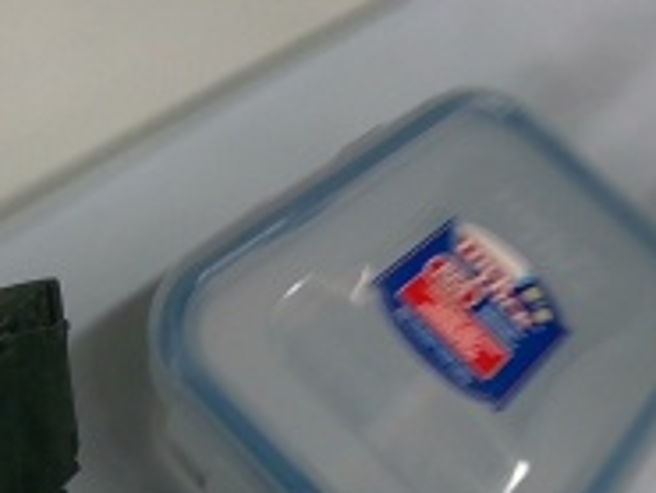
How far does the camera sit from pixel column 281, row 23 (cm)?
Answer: approx. 25.4 centimetres
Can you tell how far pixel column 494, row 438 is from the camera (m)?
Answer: approx. 0.148 metres
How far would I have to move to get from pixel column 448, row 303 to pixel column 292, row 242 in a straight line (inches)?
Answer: approx. 1.4 inches
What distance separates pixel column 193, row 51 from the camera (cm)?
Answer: approx. 23.5 centimetres
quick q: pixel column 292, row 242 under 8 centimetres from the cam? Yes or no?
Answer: no
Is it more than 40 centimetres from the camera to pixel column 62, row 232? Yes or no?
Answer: no
